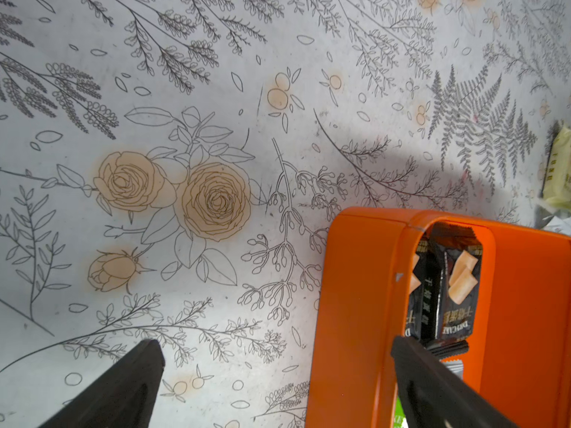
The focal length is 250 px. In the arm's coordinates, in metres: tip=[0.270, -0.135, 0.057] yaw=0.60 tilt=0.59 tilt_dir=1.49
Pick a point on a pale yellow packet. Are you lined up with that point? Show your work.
Pale yellow packet: at (564, 156)
Going straight down, the gripper lands at: (236, 301)
Error right in the image ~ 0.331 m
Error up in the image ~ 0.093 m
Image right, in the arm's axes = (cos(yaw), sin(yaw)) = (cos(0.60), sin(0.60)) = (0.825, 0.565)
Image up, in the arm's axes = (-sin(yaw), cos(yaw)) = (-0.565, 0.825)
Move = error right * image right + error up * image up = 0.331 * (0.825, 0.565) + 0.093 * (-0.565, 0.825) = (0.221, 0.264) m
Target = tip + move = (0.270, -0.135) + (0.221, 0.264) = (0.491, 0.129) m
Length of the move = sqrt(0.221**2 + 0.264**2) = 0.344 m
Lined up (within 0.02 m)? 0.344 >= 0.02, so no
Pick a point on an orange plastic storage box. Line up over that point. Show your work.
Orange plastic storage box: at (522, 358)
Going straight down, the gripper lands at: (236, 301)
Error right in the image ~ 0.233 m
Error up in the image ~ -0.070 m
Image right, in the arm's axes = (cos(yaw), sin(yaw)) = (cos(0.60), sin(0.60)) = (0.825, 0.565)
Image up, in the arm's axes = (-sin(yaw), cos(yaw)) = (-0.565, 0.825)
Move = error right * image right + error up * image up = 0.233 * (0.825, 0.565) + (-0.070) * (-0.565, 0.825) = (0.232, 0.074) m
Target = tip + move = (0.270, -0.135) + (0.232, 0.074) = (0.502, -0.061) m
Length of the move = sqrt(0.232**2 + 0.074**2) = 0.244 m
Lined up before moving (within 0.02 m)? 0.244 >= 0.02, so no
